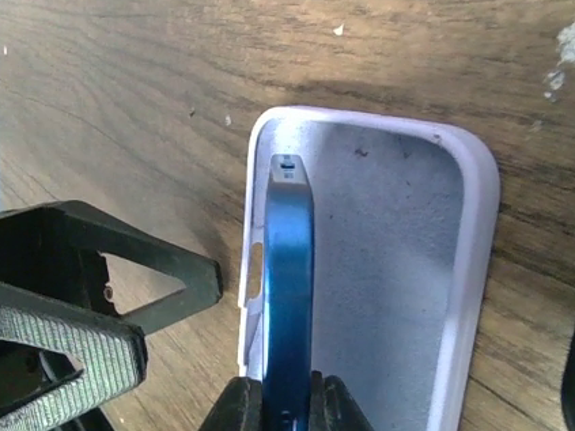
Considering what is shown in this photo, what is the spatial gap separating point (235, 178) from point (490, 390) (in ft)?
0.355

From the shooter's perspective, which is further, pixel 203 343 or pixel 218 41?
pixel 203 343

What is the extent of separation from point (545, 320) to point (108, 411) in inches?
11.69

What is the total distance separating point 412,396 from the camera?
0.439ft

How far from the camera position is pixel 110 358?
5.40 inches

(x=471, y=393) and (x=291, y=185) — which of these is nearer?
(x=291, y=185)

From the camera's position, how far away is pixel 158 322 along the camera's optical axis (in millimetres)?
200

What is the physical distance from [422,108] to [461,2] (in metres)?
0.024

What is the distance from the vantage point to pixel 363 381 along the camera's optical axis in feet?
0.481

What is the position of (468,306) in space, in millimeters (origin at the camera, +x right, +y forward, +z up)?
(39, 115, -20)

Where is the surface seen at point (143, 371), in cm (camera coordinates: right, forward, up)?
(-3.8, 13.9, -4.1)

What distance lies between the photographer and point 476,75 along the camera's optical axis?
4.50 inches

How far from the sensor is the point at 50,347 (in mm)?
137

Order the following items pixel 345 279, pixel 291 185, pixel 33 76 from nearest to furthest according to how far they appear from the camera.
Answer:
pixel 291 185 → pixel 345 279 → pixel 33 76

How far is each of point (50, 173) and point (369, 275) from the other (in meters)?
0.296

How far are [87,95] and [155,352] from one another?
145 mm

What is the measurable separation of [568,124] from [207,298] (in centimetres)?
13.5

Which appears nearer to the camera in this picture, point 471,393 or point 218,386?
point 471,393

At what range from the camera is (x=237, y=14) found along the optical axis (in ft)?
0.580

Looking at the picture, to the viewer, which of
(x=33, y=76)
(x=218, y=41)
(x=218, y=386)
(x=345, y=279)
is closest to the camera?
(x=345, y=279)

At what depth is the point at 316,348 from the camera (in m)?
0.161

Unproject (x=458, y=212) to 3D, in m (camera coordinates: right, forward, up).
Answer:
(0.038, 0.117, 0.001)

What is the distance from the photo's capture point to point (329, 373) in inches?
6.20
